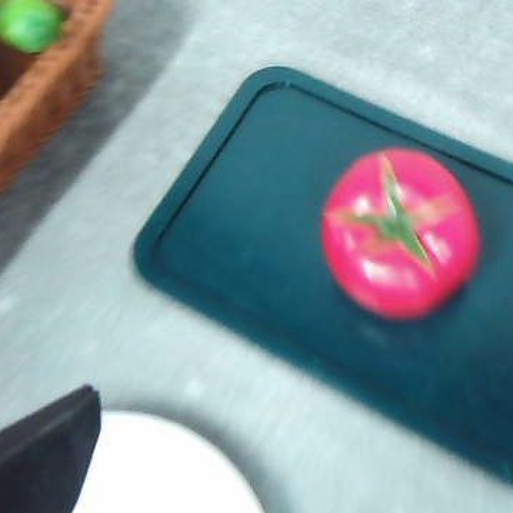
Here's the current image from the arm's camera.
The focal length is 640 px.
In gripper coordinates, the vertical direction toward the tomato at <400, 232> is down.
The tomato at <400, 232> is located 17.4cm from the end effector's fingertips.
